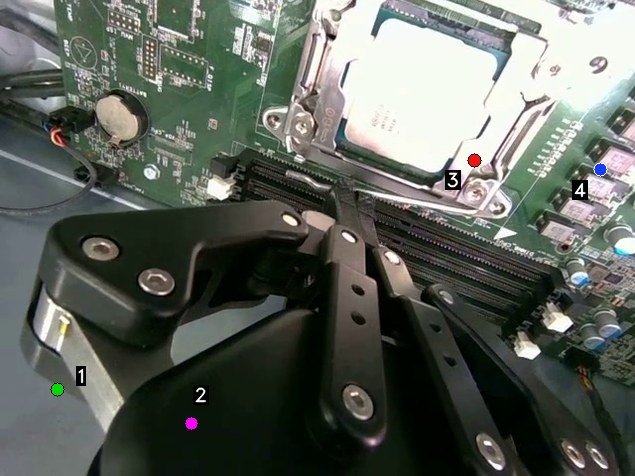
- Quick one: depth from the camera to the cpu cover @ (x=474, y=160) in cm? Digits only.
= 13.9
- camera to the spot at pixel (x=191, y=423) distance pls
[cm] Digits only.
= 5.6
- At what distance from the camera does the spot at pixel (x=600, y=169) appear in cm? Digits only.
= 13.4
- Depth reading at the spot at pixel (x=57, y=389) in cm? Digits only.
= 12.1
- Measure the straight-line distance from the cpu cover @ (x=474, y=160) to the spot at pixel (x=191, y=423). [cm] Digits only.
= 12.4
